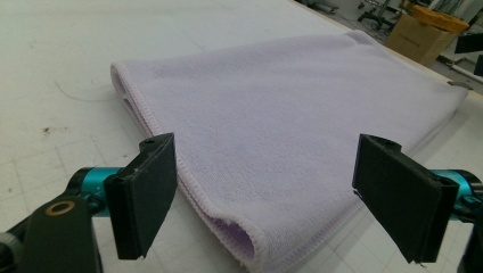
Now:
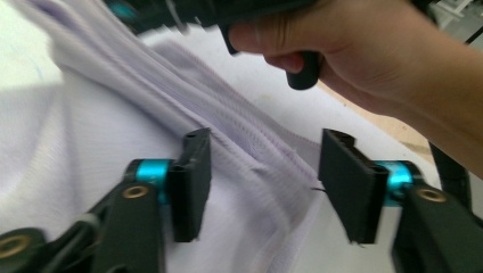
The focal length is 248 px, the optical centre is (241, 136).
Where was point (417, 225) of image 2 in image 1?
on the gripper
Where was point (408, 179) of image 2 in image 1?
on the gripper
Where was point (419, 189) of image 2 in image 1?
on the gripper
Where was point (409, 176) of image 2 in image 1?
on the gripper
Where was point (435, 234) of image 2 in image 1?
on the gripper
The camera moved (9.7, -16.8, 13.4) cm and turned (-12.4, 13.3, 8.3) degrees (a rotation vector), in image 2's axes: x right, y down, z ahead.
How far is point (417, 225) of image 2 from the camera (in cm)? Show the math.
Same point in image 1: it moves with the camera, so can't triangulate
Depth by eye ≈ 6.0 cm
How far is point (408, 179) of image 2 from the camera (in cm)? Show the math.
Same point in image 1: it moves with the camera, so can't triangulate
Depth by eye ≈ 7.6 cm
